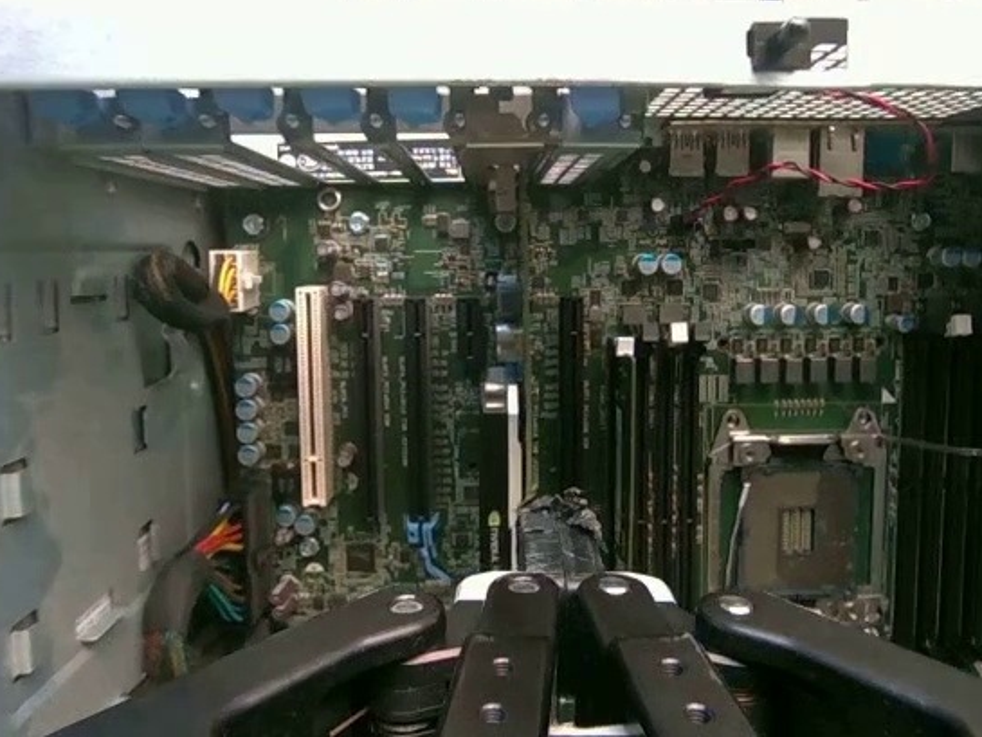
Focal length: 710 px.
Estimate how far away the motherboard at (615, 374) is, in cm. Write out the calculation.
Real size: about 27.5 cm
Endpoints: (236, 367), (903, 381)
Size in the image = sqrt((903 - 236)^2 + (381 - 367)^2) = 667 px
Distance from the camera = focal length * real size / size in the image = 710 * 27.5 / 667 = 29.3 cm
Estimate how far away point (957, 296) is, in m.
0.292
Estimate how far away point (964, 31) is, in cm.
13.5
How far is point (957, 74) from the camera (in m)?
0.136
